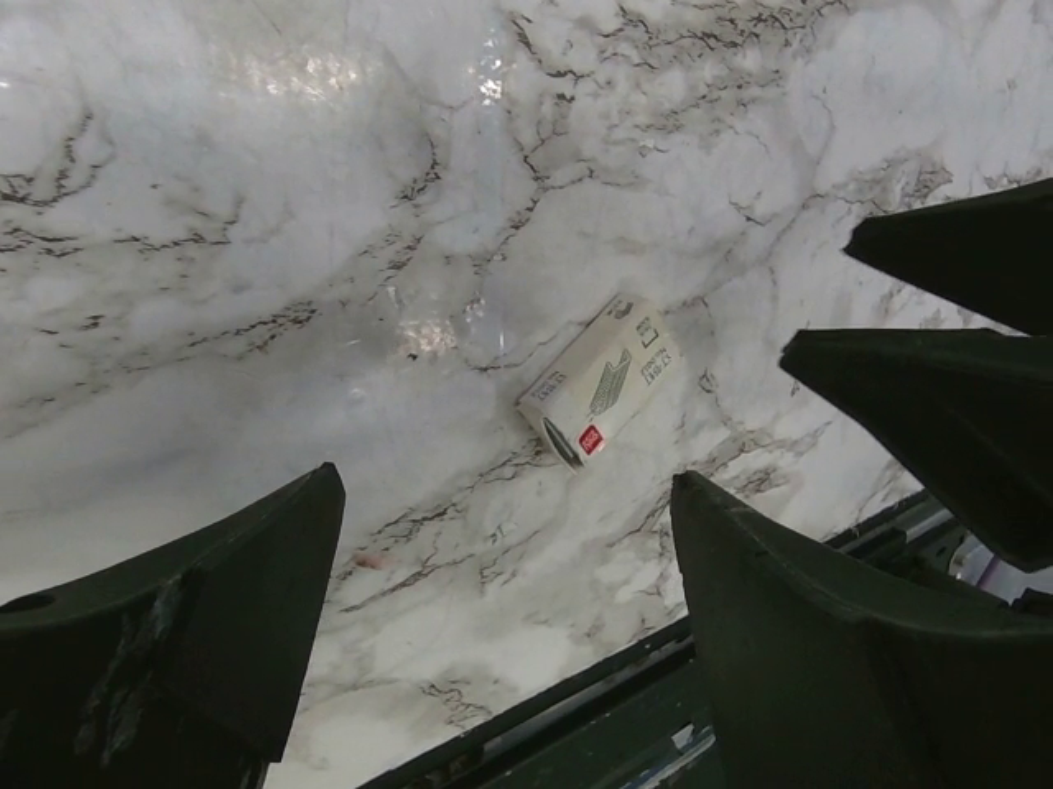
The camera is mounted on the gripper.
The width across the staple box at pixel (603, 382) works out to 3.4 centimetres.
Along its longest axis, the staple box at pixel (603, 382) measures 6.0 centimetres.
